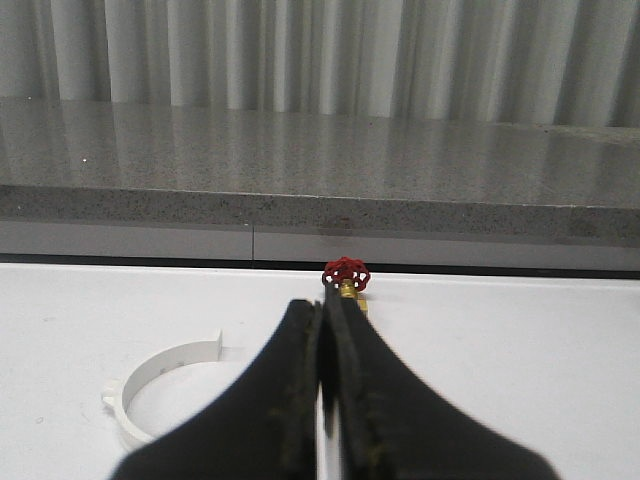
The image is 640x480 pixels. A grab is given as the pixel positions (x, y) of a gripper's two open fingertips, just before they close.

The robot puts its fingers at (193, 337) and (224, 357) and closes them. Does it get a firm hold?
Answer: No

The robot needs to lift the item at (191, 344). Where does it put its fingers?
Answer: [[115, 385], [147, 392]]

